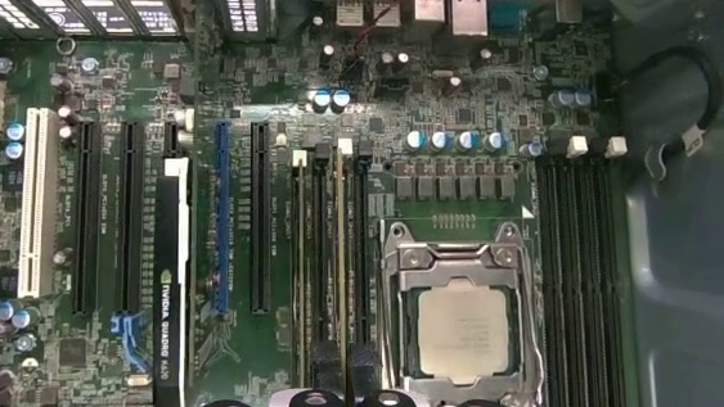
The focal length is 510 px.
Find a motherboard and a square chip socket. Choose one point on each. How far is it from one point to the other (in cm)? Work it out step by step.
Motherboard: at (265, 211), depth ≈ 24.5 cm
Square chip socket: at (459, 317), depth ≈ 24.2 cm
Gap across the image ≈ 10.5 cm
Depth gap = 24.5 - 24.2 = 0.3 cm
Straight-line distance = sqrt(gap across the image^2 + depth gap^2) = sqrt(10.5^2 + 0.3^2) = 10.5 cm
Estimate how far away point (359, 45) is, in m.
0.256
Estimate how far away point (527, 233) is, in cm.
25.5
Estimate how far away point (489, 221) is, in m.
0.254
